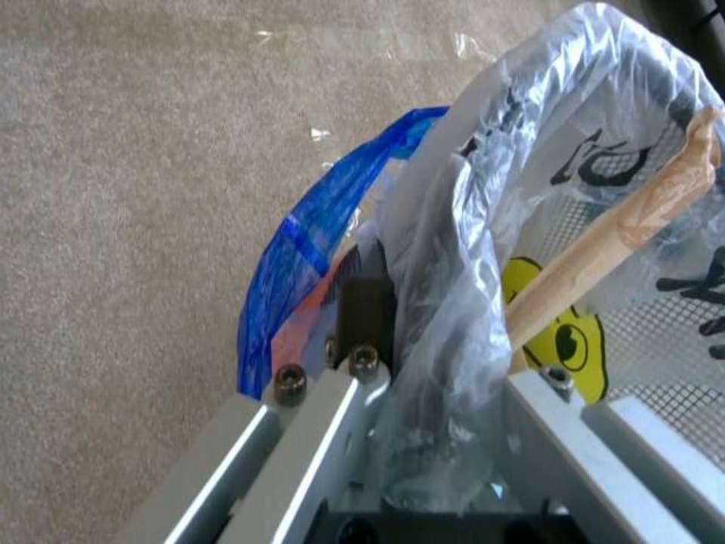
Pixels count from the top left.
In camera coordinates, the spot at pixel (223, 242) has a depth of 0.393 metres.
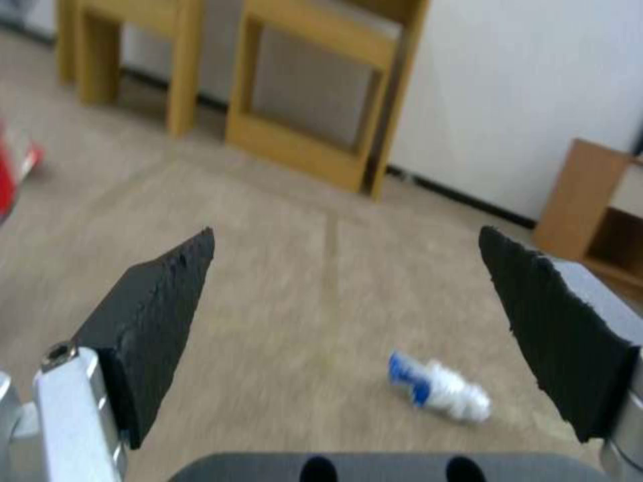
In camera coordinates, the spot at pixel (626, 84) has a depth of 1.620 metres.
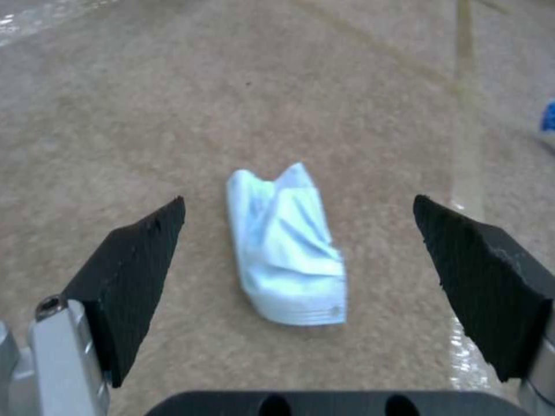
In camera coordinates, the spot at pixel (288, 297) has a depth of 0.204 metres.
